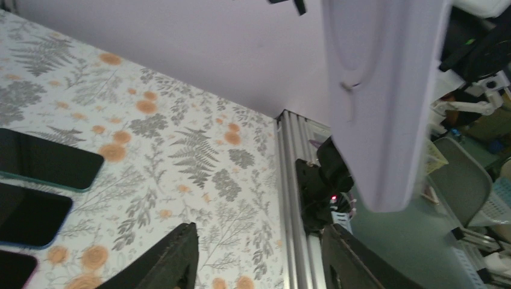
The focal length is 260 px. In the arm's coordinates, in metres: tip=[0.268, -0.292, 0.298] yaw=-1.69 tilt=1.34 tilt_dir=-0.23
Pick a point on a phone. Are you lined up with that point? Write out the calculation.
Phone: pixel (48, 162)
Going straight down, the gripper lands: below the image
Error right in the image ≈ -0.206 m
Error up in the image ≈ 0.210 m
Image right, in the arm's axes = (cos(yaw), sin(yaw)) = (cos(-1.69), sin(-1.69)) = (-0.119, -0.993)
Image up, in the arm's axes = (-sin(yaw), cos(yaw)) = (0.993, -0.119)
Move = error right × image right + error up × image up = -0.206 × (-0.119, -0.993) + 0.210 × (0.993, -0.119) = (0.233, 0.180) m
Target = tip + move = (0.268, -0.292) + (0.233, 0.180) = (0.501, -0.112) m
Distance to move = √(0.233² + 0.180²) = 0.294 m
Lined up (within 0.02 m)? 0.294 ≥ 0.02, so no
